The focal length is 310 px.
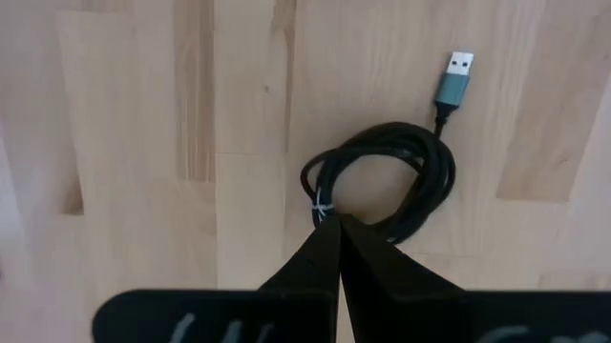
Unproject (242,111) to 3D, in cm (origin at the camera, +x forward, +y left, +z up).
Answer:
(19.3, 4.0, 3.8)

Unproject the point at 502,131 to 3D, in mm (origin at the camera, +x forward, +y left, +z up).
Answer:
(191, -122, 26)

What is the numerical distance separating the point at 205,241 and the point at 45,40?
0.16 meters

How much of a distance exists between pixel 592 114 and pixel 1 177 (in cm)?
38.7

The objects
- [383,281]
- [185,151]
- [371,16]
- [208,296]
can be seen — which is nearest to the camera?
[208,296]

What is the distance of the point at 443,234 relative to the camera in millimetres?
213

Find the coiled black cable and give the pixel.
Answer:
(382, 186)

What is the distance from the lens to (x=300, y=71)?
18.5cm

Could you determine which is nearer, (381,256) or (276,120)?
(381,256)

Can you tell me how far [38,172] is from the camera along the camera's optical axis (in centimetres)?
21.0

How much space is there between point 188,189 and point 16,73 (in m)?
0.12

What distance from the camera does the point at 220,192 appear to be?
20.9 centimetres

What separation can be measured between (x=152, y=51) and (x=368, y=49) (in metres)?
0.13

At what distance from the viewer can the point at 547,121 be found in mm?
189

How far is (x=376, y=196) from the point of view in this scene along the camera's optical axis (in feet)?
0.68

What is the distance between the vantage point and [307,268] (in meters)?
0.07

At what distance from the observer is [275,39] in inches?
7.08

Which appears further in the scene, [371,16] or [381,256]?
[371,16]
